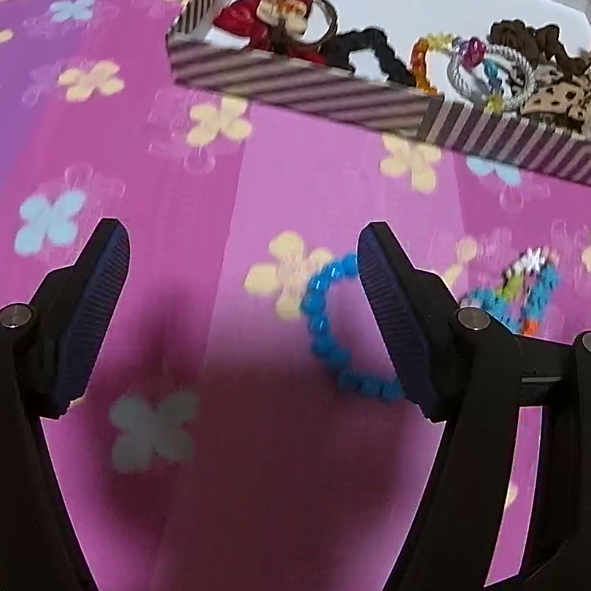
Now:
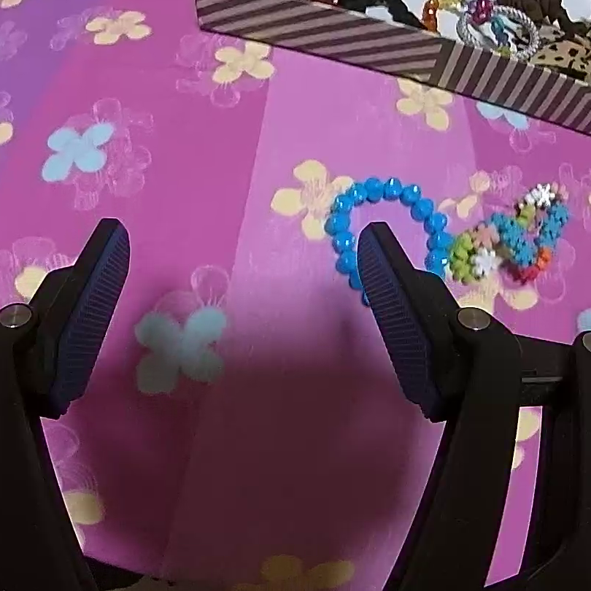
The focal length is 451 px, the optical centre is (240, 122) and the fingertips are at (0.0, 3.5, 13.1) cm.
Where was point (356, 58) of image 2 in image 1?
[338, 113]
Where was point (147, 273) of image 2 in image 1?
[121, 352]
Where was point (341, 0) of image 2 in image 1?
[323, 49]
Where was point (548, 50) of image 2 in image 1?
[544, 94]
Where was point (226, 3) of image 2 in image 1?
[201, 58]
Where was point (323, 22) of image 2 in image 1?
[304, 80]
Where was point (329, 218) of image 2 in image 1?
[305, 298]
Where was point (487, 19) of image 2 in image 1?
[480, 61]
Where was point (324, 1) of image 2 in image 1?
[304, 54]
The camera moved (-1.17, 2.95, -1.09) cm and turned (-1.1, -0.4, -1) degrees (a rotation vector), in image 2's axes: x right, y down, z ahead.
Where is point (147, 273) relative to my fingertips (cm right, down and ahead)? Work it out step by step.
Same point in image 1: (121, 352)
Lens distortion: too large to triangulate
Depth ≈ 17.8 cm
Right of the camera ≈ -3.9 cm
Down from the camera ≈ 6.3 cm
Offset = (right, down, depth) − fingertips = (-3.9, 6.3, 17.8) − (0.0, 3.5, 13.1) = (-3.9, 2.8, 4.7) cm
Between the fingers? no
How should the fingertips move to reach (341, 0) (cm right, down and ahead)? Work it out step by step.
Same point in image 1: (323, 49)
Lens distortion: too large to triangulate
Depth ≈ 27.5 cm
Right of the camera ≈ 6.4 cm
Down from the camera ≈ -7.8 cm
Offset = (right, down, depth) − fingertips = (6.4, -7.8, 27.5) − (0.0, 3.5, 13.1) = (6.4, -11.3, 14.4) cm
Between the fingers? no
